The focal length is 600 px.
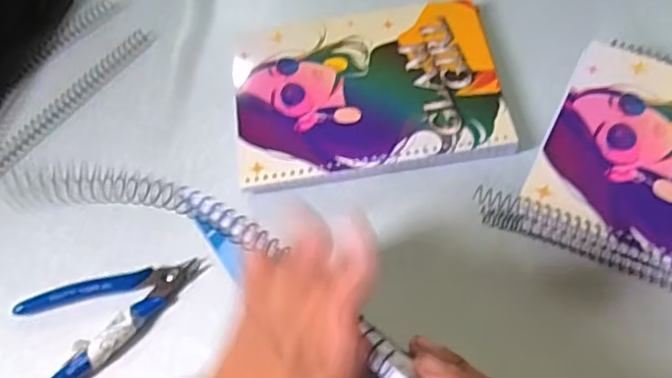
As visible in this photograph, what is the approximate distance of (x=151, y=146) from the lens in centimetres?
47.6

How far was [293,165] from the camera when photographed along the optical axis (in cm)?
42.8

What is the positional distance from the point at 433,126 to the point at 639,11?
0.22m

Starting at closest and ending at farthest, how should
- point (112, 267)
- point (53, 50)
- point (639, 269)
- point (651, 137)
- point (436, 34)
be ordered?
point (639, 269), point (651, 137), point (112, 267), point (436, 34), point (53, 50)

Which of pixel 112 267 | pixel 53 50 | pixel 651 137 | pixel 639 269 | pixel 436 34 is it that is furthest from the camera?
pixel 53 50

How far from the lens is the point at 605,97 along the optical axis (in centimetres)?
40.4

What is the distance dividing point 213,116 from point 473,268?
0.23 meters

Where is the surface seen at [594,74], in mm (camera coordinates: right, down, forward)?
(183, -80, 415)

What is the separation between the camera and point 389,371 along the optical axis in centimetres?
22.3

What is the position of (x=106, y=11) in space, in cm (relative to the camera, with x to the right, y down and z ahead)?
(-20.0, -15.6, 54.9)

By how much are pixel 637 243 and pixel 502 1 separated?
252 millimetres

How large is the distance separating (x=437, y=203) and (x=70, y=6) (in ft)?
1.22

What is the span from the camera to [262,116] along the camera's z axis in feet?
1.48

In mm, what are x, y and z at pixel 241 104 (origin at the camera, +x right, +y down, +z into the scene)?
(-69, -63, 460)

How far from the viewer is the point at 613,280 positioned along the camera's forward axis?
365 millimetres

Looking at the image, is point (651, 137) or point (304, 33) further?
point (304, 33)

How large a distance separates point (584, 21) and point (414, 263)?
0.851 feet

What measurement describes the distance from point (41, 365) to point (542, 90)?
0.40m

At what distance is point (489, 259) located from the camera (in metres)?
0.40

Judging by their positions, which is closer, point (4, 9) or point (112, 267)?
point (112, 267)

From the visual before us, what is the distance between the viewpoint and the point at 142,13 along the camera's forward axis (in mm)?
547

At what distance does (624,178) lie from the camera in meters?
0.37

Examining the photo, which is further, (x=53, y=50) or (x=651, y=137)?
(x=53, y=50)
